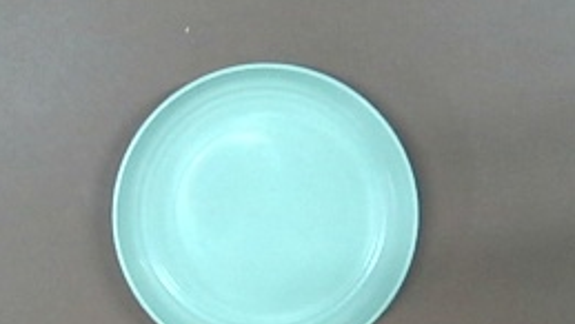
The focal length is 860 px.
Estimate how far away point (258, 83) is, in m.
0.524
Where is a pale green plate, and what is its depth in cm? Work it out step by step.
Pixel: (263, 196)
Opposite edges: (114, 215), (418, 215)
Size in pixels = 418 - 114 = 304 px
Real size: about 18.7 cm
Depth = focal length * real size / size in pixels = 860 * 18.7 / 304 = 52.9 cm
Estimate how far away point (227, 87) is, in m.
0.525
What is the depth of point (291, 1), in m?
0.524
